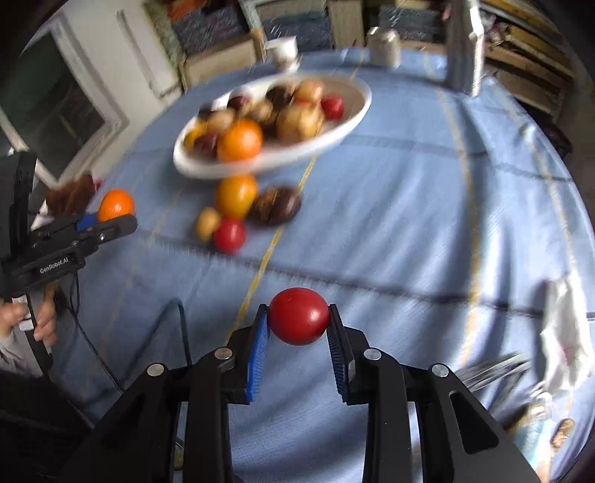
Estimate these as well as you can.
Of the smooth red tomato at (x=298, y=316) and the dark purple fruit at (x=277, y=206), the shallower in depth is the smooth red tomato.
The depth of the small tan fruit at (x=207, y=224) is 183 millimetres.
Of pixel (x=149, y=298) and pixel (x=414, y=335), the one in front from the camera's view is pixel (x=414, y=335).
Seen from the camera, pixel (x=176, y=308) lies at a depth of 175 millimetres.
Pixel (x=343, y=60) appears at a camera distance of 391 millimetres.
Seen from the camera, pixel (x=371, y=224) lies at a depth of 170 millimetres.
Along the camera's viewing axis, pixel (x=229, y=376) is 69 millimetres out.
